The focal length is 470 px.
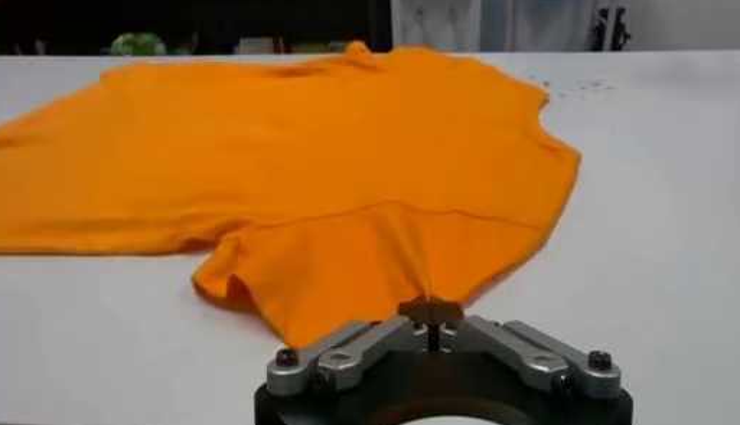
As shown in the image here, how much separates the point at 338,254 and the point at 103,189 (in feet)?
0.680

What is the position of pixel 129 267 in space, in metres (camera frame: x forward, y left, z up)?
(0.282, 0.138, -0.031)

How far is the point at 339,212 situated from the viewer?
12.08 inches

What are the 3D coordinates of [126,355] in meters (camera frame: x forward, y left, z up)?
(0.225, 0.110, -0.065)

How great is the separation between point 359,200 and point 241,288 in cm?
10.5

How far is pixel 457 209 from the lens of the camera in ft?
0.998

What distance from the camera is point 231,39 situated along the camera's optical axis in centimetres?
205.0

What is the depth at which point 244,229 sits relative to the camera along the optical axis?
29.5cm

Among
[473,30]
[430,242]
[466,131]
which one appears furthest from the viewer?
[473,30]

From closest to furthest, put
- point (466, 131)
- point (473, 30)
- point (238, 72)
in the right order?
point (466, 131) → point (238, 72) → point (473, 30)

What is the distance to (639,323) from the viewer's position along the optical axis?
213 mm

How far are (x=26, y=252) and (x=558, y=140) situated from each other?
38.6 centimetres

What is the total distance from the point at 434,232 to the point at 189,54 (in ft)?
6.560

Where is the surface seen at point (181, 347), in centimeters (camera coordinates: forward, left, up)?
(22.6, 8.6, -6.2)

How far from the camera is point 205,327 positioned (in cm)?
23.6

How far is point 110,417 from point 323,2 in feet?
6.407

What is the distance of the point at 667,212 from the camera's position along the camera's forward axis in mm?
289

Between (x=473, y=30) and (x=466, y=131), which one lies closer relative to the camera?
(x=466, y=131)

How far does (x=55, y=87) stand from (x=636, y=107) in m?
0.690

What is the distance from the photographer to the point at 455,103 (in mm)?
478

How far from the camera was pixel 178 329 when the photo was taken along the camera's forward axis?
0.236 meters

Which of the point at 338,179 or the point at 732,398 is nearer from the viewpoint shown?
the point at 732,398

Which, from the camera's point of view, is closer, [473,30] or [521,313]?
[521,313]
